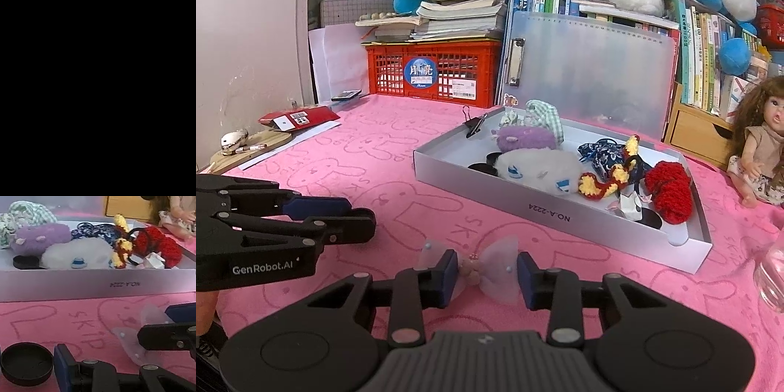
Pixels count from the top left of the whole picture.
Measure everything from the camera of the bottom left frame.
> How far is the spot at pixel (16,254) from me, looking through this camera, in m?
0.34 metres
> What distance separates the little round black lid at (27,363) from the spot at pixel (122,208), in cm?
55 centimetres
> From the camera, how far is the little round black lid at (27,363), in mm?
161 millimetres
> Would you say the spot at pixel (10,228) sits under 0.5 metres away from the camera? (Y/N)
Y
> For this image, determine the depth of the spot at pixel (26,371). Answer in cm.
16 centimetres
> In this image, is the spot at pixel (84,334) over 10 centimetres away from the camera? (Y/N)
Y
